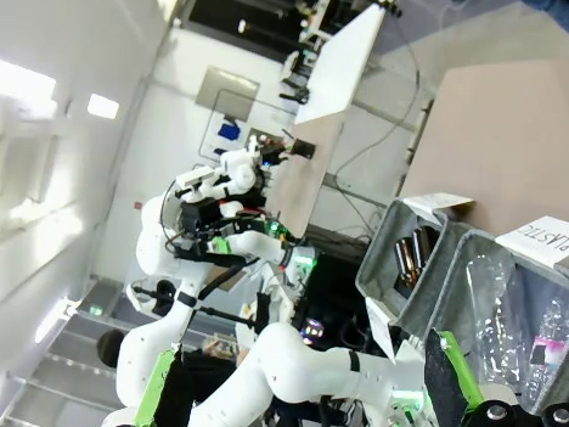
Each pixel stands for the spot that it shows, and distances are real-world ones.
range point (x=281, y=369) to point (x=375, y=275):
29.5 cm
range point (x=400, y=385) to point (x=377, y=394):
5.2 cm
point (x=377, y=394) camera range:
84.7 cm
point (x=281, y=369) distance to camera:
79.6 cm
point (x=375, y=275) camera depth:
94.1 cm
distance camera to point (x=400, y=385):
84.7 cm
